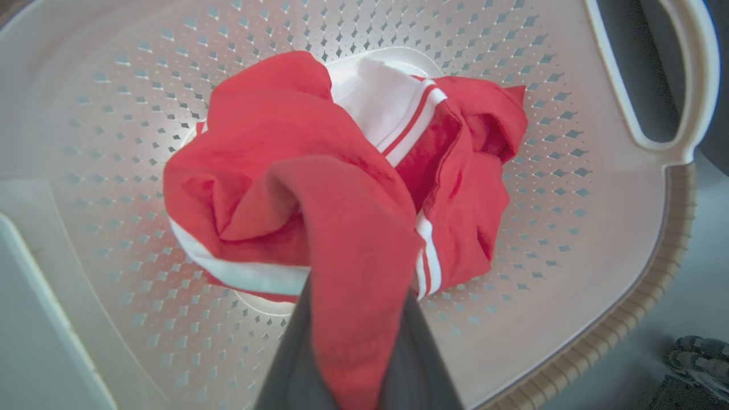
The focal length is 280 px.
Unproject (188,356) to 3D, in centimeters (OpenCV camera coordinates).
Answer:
(-9.6, 8.8, 14.8)

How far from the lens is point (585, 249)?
16.3cm

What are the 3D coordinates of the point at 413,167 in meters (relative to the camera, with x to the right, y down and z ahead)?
(0.029, -0.017, 0.162)

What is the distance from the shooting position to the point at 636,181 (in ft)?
0.489

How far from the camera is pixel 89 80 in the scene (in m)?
0.123

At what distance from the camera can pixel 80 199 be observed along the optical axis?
126 millimetres

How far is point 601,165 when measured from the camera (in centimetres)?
16.5

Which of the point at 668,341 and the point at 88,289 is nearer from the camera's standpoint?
the point at 88,289

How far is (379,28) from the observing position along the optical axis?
212 mm

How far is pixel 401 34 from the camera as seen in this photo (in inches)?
8.82

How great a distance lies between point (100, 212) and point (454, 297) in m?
0.209

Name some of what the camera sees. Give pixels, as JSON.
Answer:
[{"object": "clothing", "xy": [319, 171]}]

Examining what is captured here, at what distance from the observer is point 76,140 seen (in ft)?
0.411

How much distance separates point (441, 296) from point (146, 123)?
0.219m

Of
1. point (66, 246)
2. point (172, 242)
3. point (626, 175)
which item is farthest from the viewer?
point (172, 242)

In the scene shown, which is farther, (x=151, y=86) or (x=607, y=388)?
(x=607, y=388)

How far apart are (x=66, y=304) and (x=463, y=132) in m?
0.191

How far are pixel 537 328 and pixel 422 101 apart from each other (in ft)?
0.441
